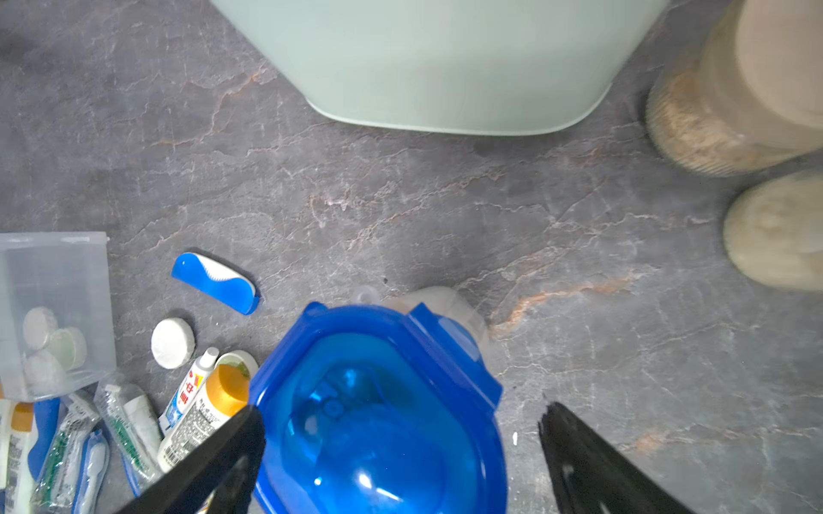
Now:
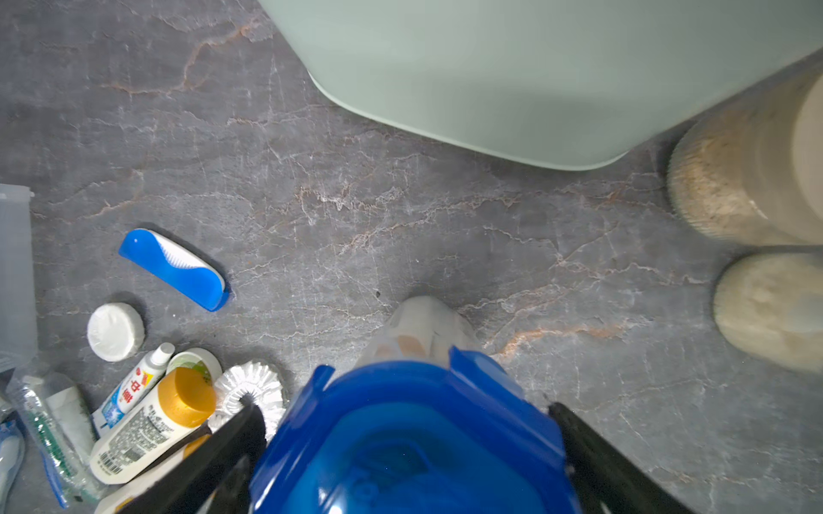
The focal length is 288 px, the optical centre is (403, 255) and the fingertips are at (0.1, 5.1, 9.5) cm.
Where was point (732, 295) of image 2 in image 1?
[739, 226]
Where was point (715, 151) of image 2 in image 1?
[686, 86]
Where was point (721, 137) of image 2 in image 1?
[688, 72]
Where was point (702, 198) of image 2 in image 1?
[681, 133]
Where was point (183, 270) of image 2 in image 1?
[222, 282]
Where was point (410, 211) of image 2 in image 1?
[405, 200]
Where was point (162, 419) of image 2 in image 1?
[210, 411]
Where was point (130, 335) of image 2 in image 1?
[183, 344]
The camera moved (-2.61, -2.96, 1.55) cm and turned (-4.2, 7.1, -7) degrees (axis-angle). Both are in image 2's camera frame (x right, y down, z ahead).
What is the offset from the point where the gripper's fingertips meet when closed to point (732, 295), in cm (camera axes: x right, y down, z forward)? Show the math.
In image 1: (739, 226)
Lens distortion: small
Without the rotation = (739, 226) rotated by (4.2, -7.1, 7) degrees = (668, 244)
Disparity in x = 668 - 732 = -64 px
Pixels from centre = 668 - 403 = 265 px
Depth = (focal length * move right - pixels from centre * move ahead) / disparity = (288 * (-2.61) - 265 * 1.55) / (-64) = (-751.68 - 410.75) / (-64) = -1162.43 / (-64) = 18.2 cm
Right of the camera: about 20.9 cm
Down from the camera: about 2.3 cm
From the fingertips = (right, down, depth) - fingertips = (20.9, 2.3, 18.2) - (0.1, 5.1, 9.5) = (20.8, -2.8, 8.7) cm
Between the fingers? no
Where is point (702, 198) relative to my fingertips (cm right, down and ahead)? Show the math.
In image 1: (681, 133)
Lens distortion: small
Without the rotation = (681, 133) rotated by (4.2, -7.1, 7) degrees = (638, 152)
Disparity in x = 638 - 702 = -64 px
Pixels from centre = 638 - 403 = 235 px
Depth = (focal length * move right - pixels from centre * move ahead) / disparity = (288 * (-2.61) - 235 * 1.55) / (-64) = (-751.68 - 364.25) / (-64) = -1115.93 / (-64) = 17.4 cm
Right of the camera: about 18.2 cm
Down from the camera: about -3.3 cm
From the fingertips = (right, down, depth) - fingertips = (18.2, -3.3, 17.4) - (0.1, 5.1, 9.5) = (18.1, -8.4, 7.9) cm
Between the fingers? no
